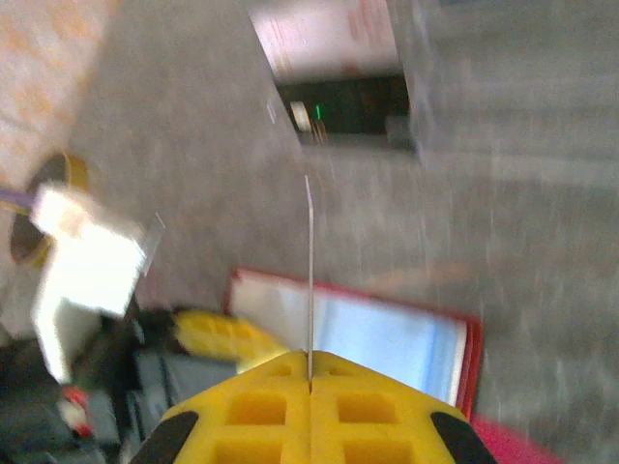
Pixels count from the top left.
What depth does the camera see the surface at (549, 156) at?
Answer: I'd say 173 millimetres.
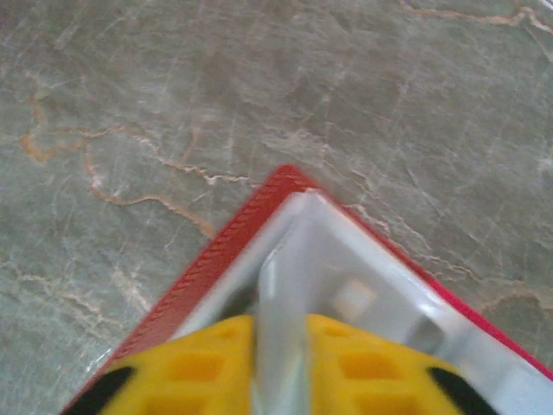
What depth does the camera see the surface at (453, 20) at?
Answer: I'd say 118 millimetres.
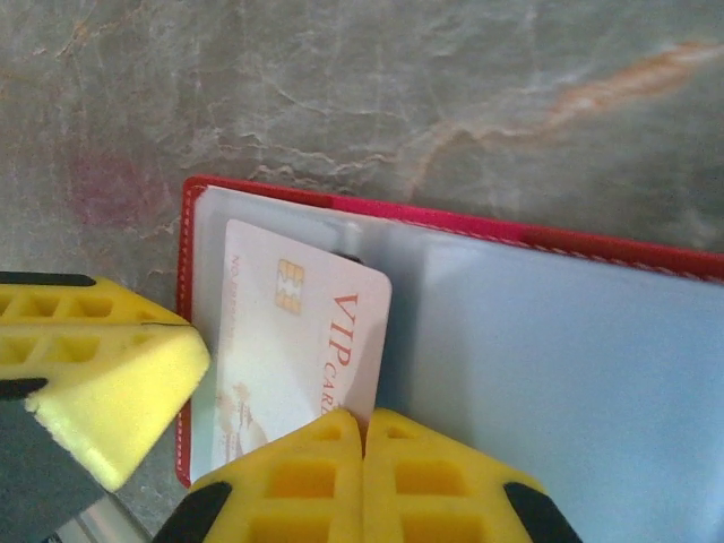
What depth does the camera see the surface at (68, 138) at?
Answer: I'd say 190 millimetres.
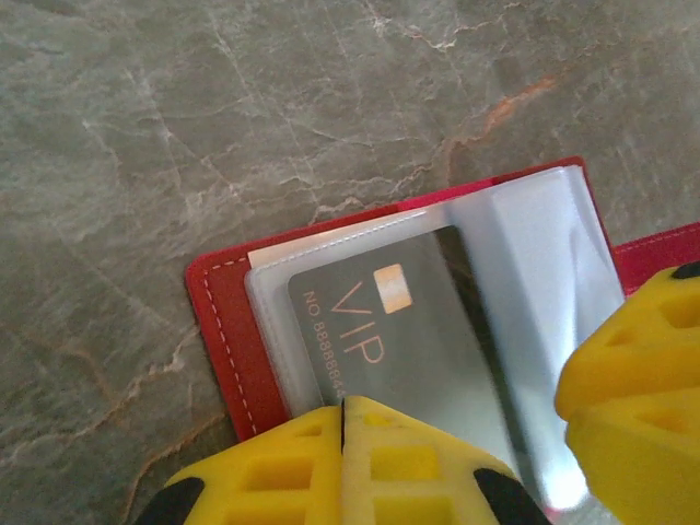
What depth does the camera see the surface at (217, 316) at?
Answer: I'd say 89 millimetres.
